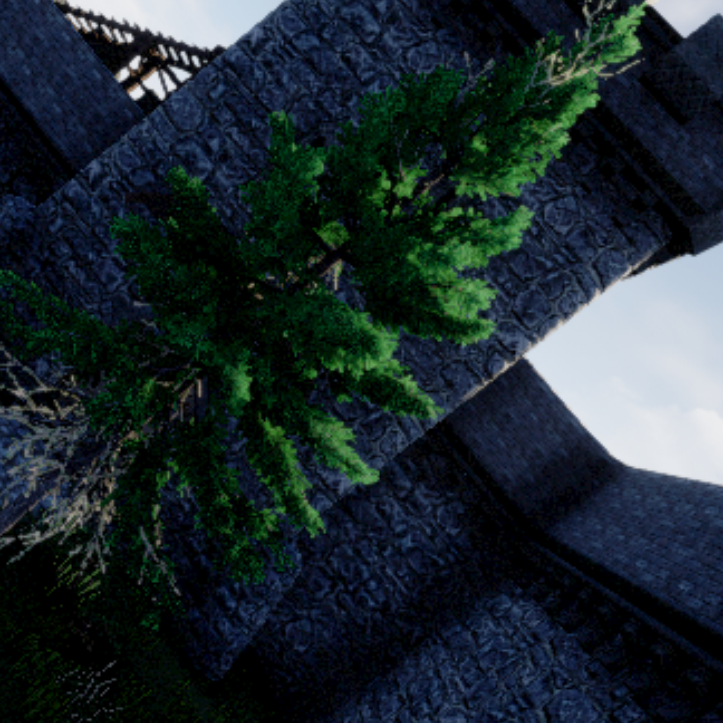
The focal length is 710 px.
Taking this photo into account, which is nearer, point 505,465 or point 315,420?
point 315,420

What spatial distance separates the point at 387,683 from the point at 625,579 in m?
6.81

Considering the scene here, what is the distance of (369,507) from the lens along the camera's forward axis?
62.4 feet

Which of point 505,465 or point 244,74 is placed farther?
point 505,465

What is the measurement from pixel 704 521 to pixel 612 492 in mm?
3902

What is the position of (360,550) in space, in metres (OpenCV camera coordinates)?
(-0.17, 4.90, 18.94)

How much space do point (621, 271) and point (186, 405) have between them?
12739mm

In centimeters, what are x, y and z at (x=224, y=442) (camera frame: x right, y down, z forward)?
(-320, 184, 1597)

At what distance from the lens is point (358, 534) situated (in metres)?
19.0

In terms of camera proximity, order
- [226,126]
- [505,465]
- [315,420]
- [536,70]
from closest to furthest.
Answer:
[315,420] < [536,70] < [226,126] < [505,465]

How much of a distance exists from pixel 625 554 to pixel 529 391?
18.2ft

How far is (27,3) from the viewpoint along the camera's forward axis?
19370mm

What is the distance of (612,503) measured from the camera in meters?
16.8

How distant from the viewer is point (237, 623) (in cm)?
1540

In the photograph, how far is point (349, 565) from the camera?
1889 centimetres

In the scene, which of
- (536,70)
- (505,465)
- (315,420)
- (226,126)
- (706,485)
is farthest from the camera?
(505,465)

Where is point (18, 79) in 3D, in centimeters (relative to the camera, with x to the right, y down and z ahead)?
(-993, -821, 1922)

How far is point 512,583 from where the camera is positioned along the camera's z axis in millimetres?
17808

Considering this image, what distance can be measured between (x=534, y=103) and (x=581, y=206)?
8937 millimetres

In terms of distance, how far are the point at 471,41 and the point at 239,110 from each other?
5418 mm

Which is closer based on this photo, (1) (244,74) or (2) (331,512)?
(1) (244,74)

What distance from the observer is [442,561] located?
62.5 ft

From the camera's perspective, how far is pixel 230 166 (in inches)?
643
